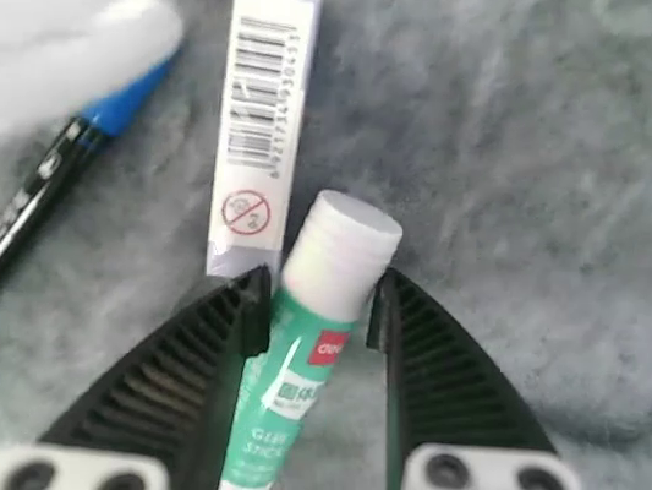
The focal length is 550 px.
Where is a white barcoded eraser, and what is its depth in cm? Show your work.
Position in the image: (262, 135)
Opposite edges: (219, 127), (299, 138)
Apparent size = sqrt((299 - 219)^2 + (138 - 127)^2) = 81 px
Actual size: about 1.9 cm
Distance from the camera = focal length * actual size / apparent size = 550 * 1.9 / 81 = 12.9 cm
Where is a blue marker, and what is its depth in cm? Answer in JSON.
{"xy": [5, 234], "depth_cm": 14.2}
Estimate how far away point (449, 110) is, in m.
0.127
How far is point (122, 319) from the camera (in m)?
0.154
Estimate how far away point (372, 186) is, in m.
0.135
